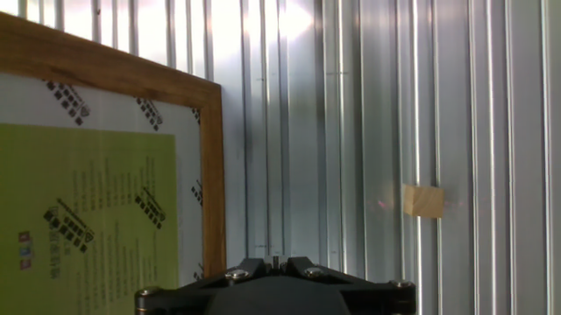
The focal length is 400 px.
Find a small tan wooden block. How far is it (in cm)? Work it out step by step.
Position in the image: (423, 198)
Opposite edges: (422, 216), (424, 186)
Apparent size = √((424 - 422)² + (216 - 186)²) = 30 px
True size ≈ 3.0 cm
Distance = focal length · true size / apparent size = 400 · 3.0 / 30 = 40.0 cm
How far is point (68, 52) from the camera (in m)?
0.245
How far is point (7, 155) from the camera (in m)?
0.211
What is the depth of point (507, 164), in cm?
42.6
